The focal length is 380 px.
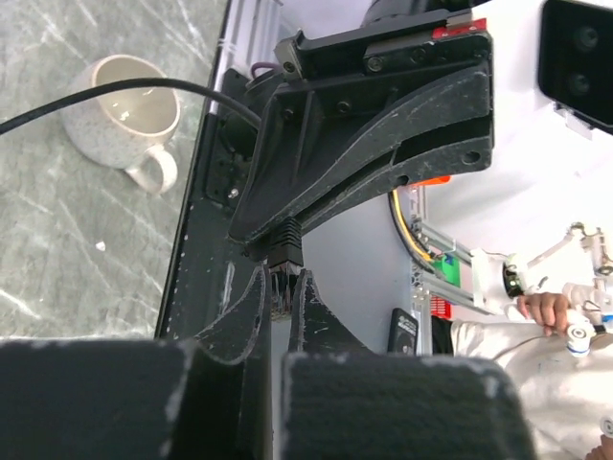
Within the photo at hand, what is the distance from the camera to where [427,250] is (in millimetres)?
840

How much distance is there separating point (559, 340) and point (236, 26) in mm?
981

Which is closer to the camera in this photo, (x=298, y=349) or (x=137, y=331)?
(x=298, y=349)

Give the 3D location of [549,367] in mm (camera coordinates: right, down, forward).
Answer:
(577, 319, 877)

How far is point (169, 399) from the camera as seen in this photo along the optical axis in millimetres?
33

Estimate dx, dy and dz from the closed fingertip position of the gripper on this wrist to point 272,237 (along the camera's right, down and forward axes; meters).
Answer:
(-0.008, -0.016, 0.009)

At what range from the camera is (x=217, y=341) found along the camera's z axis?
7.7 centimetres

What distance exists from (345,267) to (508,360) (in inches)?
24.47

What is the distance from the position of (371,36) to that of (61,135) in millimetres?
332

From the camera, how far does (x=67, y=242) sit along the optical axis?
0.348 meters

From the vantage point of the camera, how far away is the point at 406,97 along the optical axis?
0.148 metres

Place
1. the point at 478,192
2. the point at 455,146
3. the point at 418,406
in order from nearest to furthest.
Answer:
the point at 418,406 < the point at 455,146 < the point at 478,192

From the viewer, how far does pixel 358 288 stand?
0.648 meters

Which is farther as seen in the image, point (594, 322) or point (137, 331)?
point (594, 322)

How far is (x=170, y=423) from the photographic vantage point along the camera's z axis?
1.30 inches

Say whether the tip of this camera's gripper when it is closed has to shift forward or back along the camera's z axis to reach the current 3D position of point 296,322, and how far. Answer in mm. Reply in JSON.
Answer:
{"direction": "back", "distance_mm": 57}

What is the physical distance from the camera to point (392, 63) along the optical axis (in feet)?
0.516

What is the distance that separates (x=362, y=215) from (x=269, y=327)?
0.622 metres

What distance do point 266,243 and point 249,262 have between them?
33.3 cm

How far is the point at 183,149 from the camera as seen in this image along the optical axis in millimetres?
456

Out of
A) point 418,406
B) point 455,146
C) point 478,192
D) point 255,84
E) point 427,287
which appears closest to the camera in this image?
point 418,406

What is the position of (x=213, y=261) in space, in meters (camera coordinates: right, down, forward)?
(-0.111, 0.035, 0.452)

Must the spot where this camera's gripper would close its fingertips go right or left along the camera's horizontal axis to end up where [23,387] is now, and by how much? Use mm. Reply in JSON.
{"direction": "left", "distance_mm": 18}

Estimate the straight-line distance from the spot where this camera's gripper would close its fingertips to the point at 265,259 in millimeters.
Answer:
18

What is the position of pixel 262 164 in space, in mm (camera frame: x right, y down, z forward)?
(-20, -32, 176)

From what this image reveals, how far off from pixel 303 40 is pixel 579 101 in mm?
123

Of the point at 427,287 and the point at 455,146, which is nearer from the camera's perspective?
the point at 455,146
